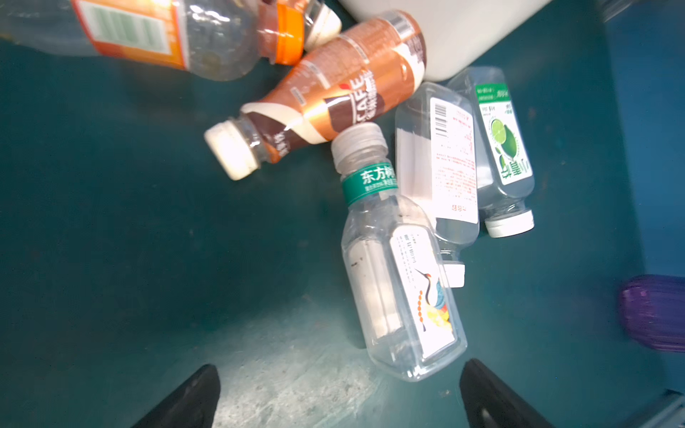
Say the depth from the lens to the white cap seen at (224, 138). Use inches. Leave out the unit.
5.6
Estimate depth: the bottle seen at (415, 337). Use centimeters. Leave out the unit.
14.6
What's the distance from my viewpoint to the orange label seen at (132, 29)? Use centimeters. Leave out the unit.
11.2
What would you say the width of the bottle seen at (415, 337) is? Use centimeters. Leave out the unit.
6.4
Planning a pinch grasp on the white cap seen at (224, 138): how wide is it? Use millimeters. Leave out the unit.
19
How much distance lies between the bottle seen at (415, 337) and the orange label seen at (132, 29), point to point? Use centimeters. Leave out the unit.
20.9
